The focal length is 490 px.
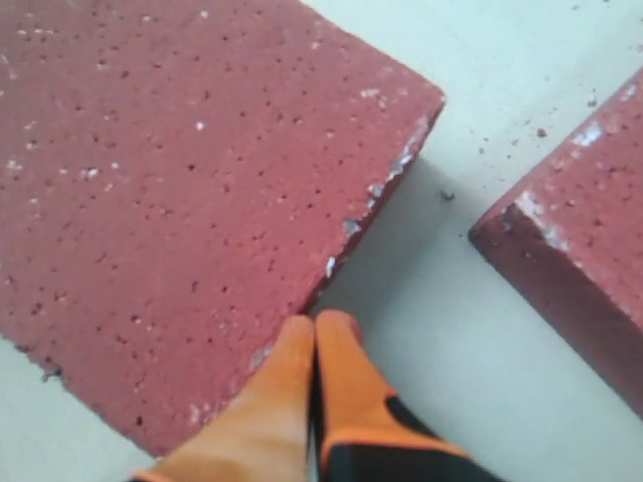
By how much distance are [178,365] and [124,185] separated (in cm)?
4.7

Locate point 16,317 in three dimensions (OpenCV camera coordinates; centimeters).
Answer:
(-7.3, 2.4, 12.1)

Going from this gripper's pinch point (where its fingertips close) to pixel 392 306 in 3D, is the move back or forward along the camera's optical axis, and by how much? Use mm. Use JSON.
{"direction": "forward", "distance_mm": 50}

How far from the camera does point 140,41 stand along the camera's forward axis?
0.132 meters

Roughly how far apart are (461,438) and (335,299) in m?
0.060

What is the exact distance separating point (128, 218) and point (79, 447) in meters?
0.089

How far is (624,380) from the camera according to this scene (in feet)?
0.489

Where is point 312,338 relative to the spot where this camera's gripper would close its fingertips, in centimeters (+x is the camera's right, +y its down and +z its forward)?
(-0.1, -0.8, -1.9)

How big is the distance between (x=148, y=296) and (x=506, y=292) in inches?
4.58

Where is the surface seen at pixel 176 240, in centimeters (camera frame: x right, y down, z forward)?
(-3.6, 0.5, 12.3)

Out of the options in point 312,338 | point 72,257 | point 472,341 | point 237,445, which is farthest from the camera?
point 472,341

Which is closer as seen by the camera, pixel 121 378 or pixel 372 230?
pixel 121 378

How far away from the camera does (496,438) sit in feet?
0.528

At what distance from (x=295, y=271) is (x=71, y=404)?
3.94 inches

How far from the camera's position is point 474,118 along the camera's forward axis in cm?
18.3

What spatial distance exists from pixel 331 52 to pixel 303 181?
3.5 cm

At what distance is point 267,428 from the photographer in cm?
7.1

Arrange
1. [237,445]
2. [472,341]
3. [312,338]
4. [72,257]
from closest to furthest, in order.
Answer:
[237,445]
[312,338]
[72,257]
[472,341]

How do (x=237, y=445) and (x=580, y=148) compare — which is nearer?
(x=237, y=445)

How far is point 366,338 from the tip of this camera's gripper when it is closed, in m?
0.051

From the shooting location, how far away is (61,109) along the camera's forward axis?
0.424 ft

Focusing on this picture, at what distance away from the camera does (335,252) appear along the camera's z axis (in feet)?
0.398

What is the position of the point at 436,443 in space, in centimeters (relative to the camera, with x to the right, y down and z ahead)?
(1.6, 3.1, 6.9)

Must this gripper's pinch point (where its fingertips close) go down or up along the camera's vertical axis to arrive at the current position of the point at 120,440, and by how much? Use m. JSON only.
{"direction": "down", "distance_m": 0.040}

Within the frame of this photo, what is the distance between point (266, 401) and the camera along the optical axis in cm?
7.9

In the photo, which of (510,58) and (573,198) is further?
(510,58)

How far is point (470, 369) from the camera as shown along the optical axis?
0.543ft
